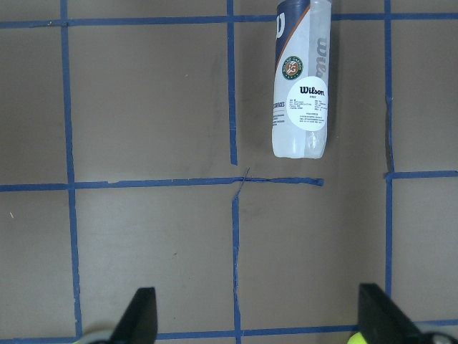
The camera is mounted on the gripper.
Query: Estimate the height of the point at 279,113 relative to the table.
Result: It's 5.5 cm up.
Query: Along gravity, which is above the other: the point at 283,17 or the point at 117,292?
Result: The point at 283,17 is higher.
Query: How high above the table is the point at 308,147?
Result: Its height is 6.3 cm.
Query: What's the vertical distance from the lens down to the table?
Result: It's 49.8 cm up.
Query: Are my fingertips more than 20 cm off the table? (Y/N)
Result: Y
